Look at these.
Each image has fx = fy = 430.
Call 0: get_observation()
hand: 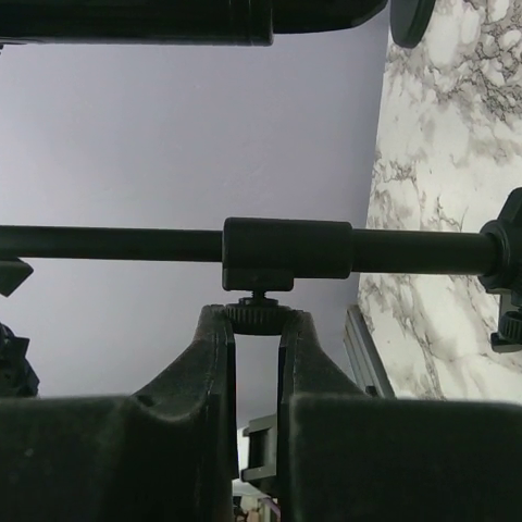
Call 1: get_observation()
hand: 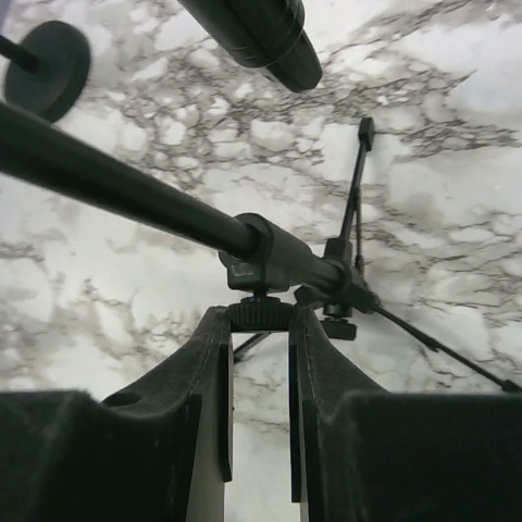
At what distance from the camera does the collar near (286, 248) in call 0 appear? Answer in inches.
5.1 in
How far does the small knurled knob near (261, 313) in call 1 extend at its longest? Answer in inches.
0.8 in
